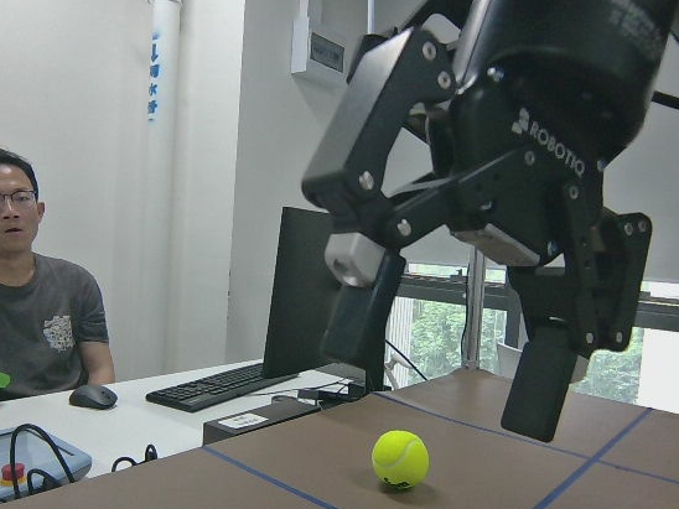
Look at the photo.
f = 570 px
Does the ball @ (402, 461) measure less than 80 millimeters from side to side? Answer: Yes.
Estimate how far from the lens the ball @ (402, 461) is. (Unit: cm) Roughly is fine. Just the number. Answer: 67
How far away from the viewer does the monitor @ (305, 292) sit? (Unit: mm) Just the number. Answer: 1112
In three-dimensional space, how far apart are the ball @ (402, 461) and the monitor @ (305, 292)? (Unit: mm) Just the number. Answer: 494
